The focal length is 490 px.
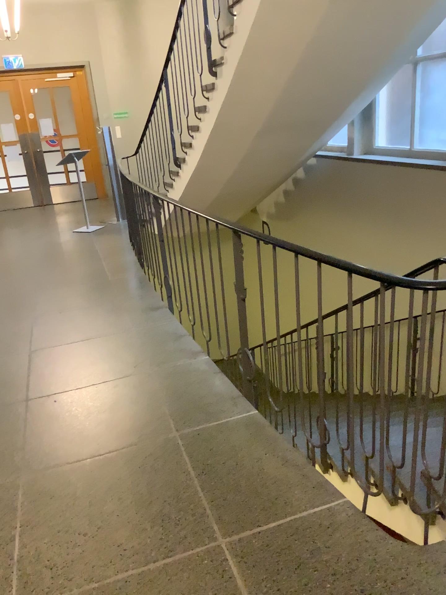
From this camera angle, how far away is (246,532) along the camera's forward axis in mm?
1731

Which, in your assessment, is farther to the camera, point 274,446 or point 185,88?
point 185,88

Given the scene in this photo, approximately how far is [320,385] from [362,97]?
306 cm

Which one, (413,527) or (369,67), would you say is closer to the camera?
(413,527)

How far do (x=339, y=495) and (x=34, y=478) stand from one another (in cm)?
126

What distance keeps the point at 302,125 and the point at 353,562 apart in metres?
3.79

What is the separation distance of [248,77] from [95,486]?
3.05 meters

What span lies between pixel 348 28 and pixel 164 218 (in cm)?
177

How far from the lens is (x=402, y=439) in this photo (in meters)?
1.85

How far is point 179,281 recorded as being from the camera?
11.0 feet

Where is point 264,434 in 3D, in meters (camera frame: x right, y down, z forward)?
(0.20, 0.66, 2.25)

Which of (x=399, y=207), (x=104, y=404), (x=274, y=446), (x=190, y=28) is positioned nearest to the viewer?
(x=274, y=446)

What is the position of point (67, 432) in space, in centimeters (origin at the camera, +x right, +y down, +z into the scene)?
(-75, 69, 240)

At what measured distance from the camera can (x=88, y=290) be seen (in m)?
4.45

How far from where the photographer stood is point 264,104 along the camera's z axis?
13.2 ft

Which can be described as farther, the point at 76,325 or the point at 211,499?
the point at 76,325

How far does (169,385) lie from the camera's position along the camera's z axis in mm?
2750

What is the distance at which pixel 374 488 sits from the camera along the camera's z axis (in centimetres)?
219

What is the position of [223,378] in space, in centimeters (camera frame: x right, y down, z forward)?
(1, 50, 279)

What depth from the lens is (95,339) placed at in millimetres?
3432

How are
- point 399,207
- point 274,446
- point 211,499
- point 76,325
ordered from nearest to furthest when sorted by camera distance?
point 211,499, point 274,446, point 76,325, point 399,207

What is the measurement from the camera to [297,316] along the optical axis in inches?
80.7

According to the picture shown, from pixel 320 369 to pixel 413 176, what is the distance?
3.01 meters
